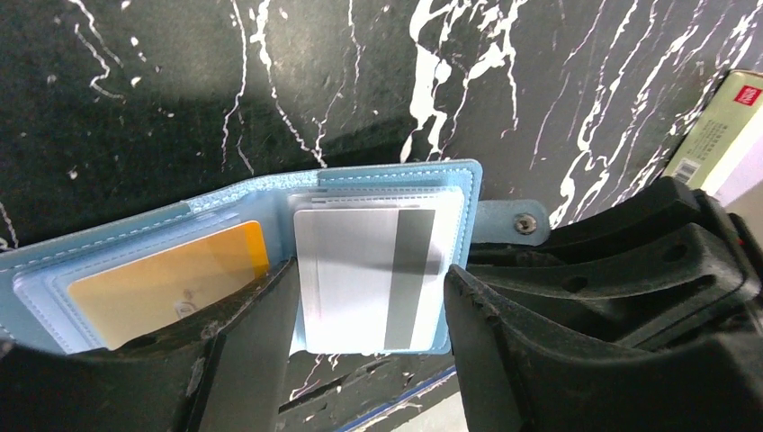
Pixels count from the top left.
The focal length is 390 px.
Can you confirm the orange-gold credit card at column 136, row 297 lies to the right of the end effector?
No.
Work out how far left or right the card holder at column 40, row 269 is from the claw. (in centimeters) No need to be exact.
Left: 9 centimeters.
